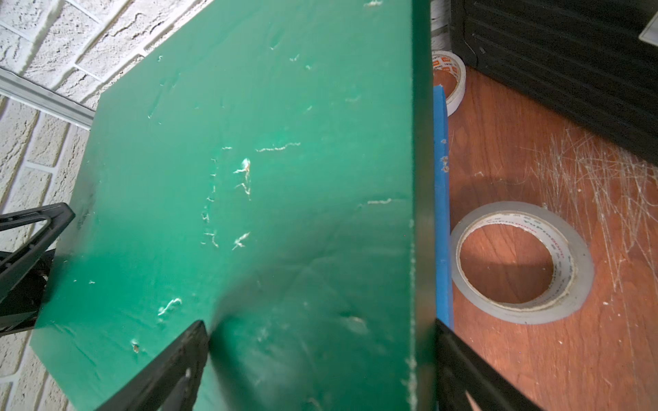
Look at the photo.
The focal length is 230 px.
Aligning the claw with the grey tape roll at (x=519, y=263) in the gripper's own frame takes 19.8 cm to the right and 6.4 cm down.
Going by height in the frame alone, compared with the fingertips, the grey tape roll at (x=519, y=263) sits higher.
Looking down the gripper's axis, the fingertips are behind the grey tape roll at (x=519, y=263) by 11.9 cm.
